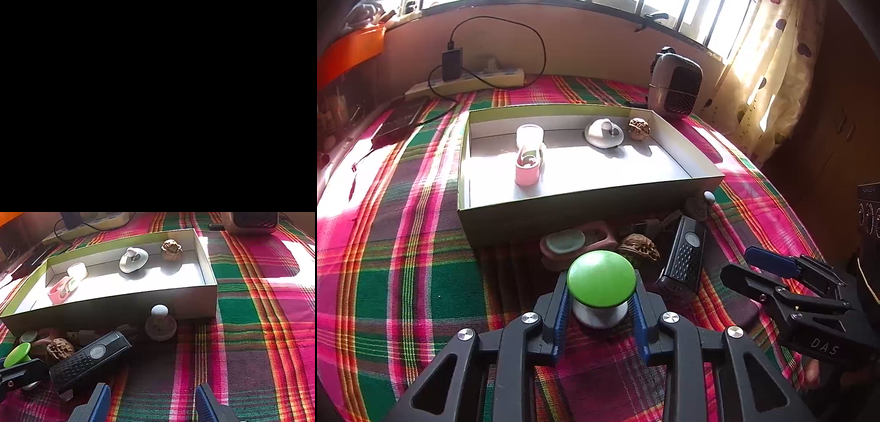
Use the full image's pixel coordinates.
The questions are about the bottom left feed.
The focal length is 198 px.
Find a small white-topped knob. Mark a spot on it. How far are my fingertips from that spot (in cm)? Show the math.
Where the fingertips would meet: at (152, 393), depth ≈ 12.9 cm
Small white-topped knob: at (160, 322), depth ≈ 15.8 cm
Forward = object depth - fingertip depth = 15.8 - 12.9 = 2.9 cm
Right of the fingertips ≈ 0.7 cm
Down from the fingertips ≈ -4.9 cm
Total distance = √(forward² + right² + down²) = √(2.9² + 0.7² + (-4.9)²) = 5.7 cm
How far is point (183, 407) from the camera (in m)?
0.13
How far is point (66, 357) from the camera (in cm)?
15.4
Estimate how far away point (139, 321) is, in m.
0.18
